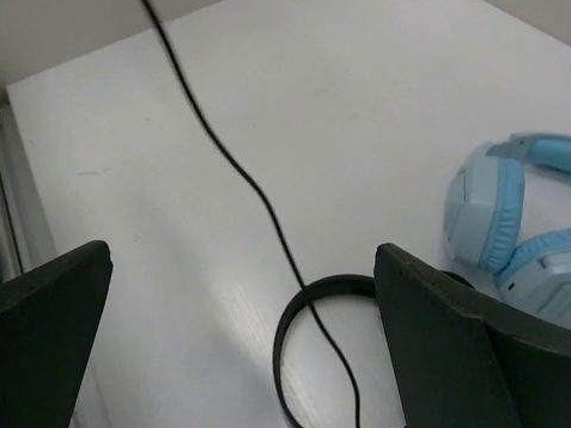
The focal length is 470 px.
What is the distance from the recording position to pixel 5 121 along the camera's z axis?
65.4 centimetres

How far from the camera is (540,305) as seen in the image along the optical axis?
0.37 m

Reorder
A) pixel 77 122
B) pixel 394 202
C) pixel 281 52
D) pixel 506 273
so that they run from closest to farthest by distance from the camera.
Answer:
pixel 506 273 < pixel 394 202 < pixel 77 122 < pixel 281 52

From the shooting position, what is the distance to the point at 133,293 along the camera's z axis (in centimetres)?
45.9

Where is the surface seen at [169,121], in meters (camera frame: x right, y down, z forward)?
(-0.153, -0.122, 0.606)

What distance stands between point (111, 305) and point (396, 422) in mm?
277

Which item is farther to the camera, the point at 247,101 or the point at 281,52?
the point at 281,52

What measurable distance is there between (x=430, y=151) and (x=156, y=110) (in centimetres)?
35.4

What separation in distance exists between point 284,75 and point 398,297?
55.9cm

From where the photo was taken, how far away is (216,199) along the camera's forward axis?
20.56 inches

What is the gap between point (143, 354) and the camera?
42.1cm

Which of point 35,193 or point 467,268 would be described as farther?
point 35,193

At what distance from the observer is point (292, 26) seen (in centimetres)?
71.1

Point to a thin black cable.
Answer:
(224, 154)

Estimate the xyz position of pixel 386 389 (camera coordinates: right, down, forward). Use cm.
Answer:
(8.0, 14.0, 38.7)

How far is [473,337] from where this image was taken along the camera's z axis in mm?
83

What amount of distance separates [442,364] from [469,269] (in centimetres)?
36.5

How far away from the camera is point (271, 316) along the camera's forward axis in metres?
0.43
